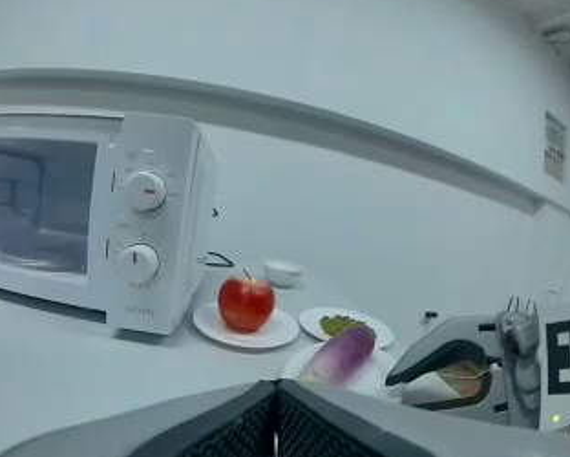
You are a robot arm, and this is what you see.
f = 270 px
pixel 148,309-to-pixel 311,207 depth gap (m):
1.2
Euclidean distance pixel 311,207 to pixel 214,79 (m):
0.8
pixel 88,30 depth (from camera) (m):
1.1
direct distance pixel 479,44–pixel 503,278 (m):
1.8
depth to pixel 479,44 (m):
1.6
